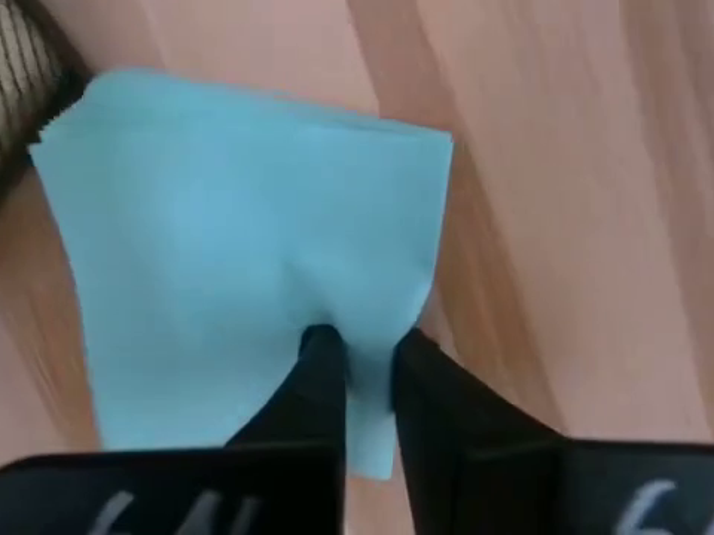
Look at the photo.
What is the distance between the camera and the spot at pixel (513, 294)? (Unit: inches) Answer in JSON.
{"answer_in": 4.0}
What is the distance between the camera and the spot at pixel (220, 347)? (Unit: inches) Answer in JSON.
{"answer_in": 4.5}
What is the distance between the camera and the spot at pixel (415, 88)? (Unit: inches) Answer in JSON.
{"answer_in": 3.6}
What is the distance between the camera and the spot at pixel (262, 205)? (Unit: inches) Answer in JSON.
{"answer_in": 4.0}
What is the distance between the camera and the spot at pixel (274, 284)? (Unit: inches) Answer in JSON.
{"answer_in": 4.2}
What is the distance between the camera and the spot at pixel (207, 226)? (Unit: inches) Answer in JSON.
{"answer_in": 4.1}
Need depth of the spot at pixel (258, 327) from the camera. (Unit: inches) Answer in JSON.
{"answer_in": 4.4}
